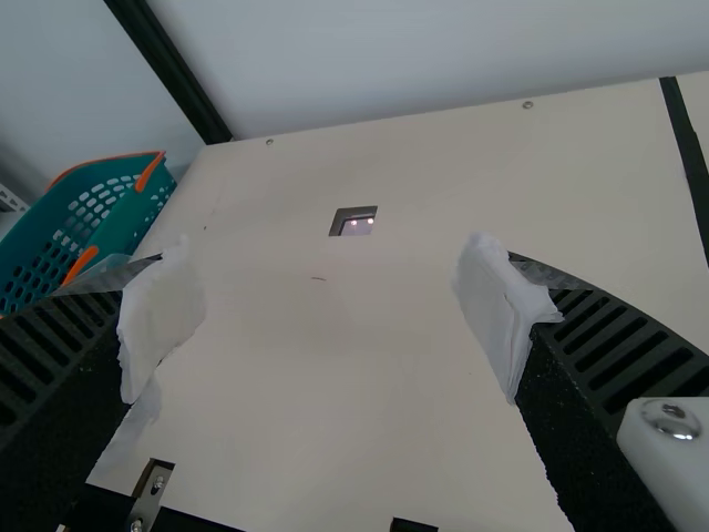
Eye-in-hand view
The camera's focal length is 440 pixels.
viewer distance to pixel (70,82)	88 cm
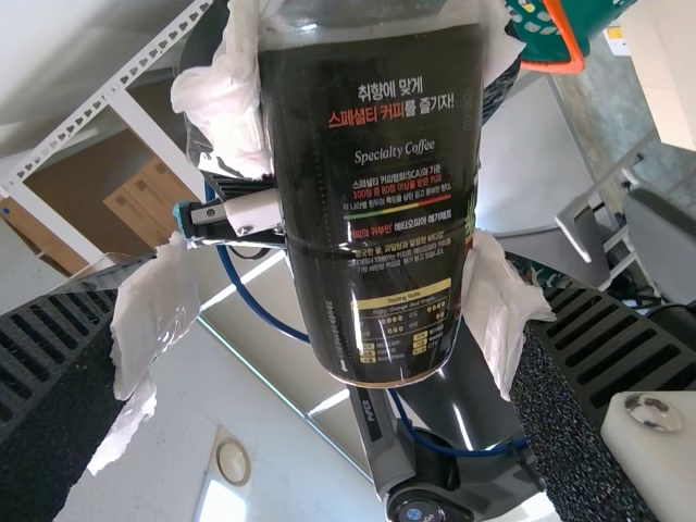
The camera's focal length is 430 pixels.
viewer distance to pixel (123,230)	115 cm
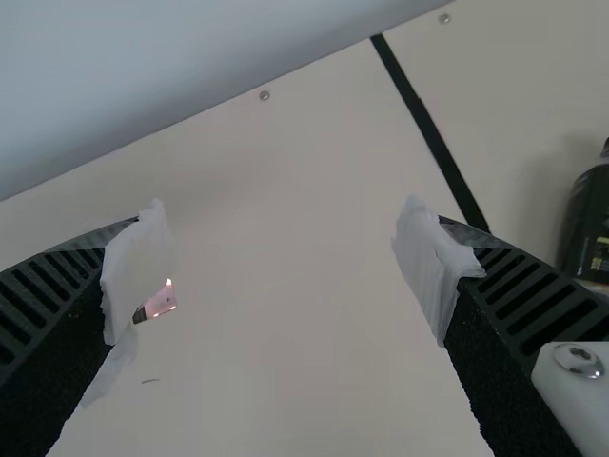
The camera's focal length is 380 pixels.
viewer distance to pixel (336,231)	44 cm
